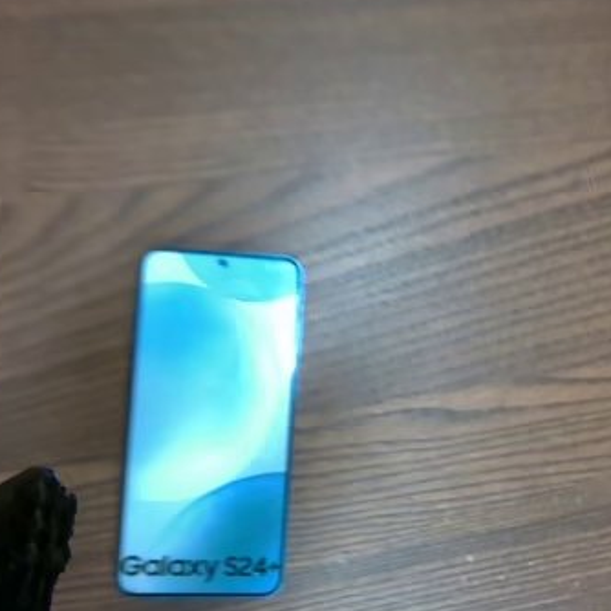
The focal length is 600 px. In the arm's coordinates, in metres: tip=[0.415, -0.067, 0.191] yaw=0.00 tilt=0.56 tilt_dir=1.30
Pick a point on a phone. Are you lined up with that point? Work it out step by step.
Phone: at (220, 299)
Where the gripper would land: (284, 393)
Error right in the image ≈ -0.030 m
Error up in the image ≈ 0.044 m
Image right, in the arm's axes = (cos(yaw), sin(yaw)) = (cos(0.00), sin(0.00)) = (1.000, 0.000)
Image up, in the arm's axes = (-sin(yaw), cos(yaw)) = (0.000, 1.000)
Move = error right × image right + error up × image up = -0.030 × (1.000, 0.000) + 0.044 × (0.000, 1.000) = (-0.030, 0.044) m
Target = tip + move = (0.415, -0.067) + (-0.030, 0.044) = (0.385, -0.023) m
Distance to move = √((-0.030)² + 0.044²) = 0.053 m
Lined up (within 0.02 m)? 0.053 ≥ 0.02, so no
